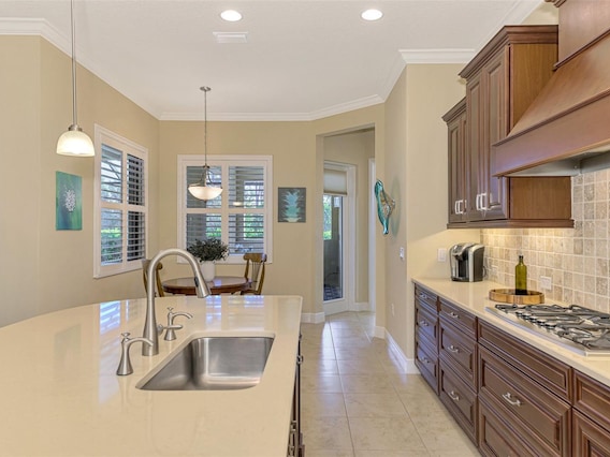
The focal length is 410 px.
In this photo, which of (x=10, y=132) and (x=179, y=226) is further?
(x=179, y=226)

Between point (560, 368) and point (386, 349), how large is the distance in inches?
124

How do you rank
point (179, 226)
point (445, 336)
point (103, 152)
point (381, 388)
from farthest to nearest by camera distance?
1. point (179, 226)
2. point (103, 152)
3. point (381, 388)
4. point (445, 336)

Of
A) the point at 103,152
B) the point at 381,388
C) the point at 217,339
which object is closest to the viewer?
the point at 217,339

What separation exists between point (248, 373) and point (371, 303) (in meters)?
5.39

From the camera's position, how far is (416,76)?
384 cm

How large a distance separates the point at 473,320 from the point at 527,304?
1.10 ft

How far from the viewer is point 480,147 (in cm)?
280

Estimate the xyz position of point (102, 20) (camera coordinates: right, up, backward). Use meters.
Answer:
(-1.60, 1.64, -3.24)

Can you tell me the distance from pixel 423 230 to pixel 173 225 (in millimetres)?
3646

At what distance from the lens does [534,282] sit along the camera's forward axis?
2.77 metres

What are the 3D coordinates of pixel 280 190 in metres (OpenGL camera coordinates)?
(-0.35, 0.55, -5.90)

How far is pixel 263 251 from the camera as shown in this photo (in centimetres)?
593

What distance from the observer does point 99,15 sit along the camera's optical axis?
316cm

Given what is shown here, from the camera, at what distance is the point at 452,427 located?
278 centimetres

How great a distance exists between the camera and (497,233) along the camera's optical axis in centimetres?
331

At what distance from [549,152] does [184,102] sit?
4665 mm

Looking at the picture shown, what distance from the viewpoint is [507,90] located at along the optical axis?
2.36 meters

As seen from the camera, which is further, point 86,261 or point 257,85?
point 257,85

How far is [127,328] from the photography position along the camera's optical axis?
1.81m

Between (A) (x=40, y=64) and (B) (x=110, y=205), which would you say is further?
(B) (x=110, y=205)

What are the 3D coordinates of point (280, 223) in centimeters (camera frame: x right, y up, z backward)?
(-35, 7, -590)

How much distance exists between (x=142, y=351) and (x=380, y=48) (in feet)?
10.9
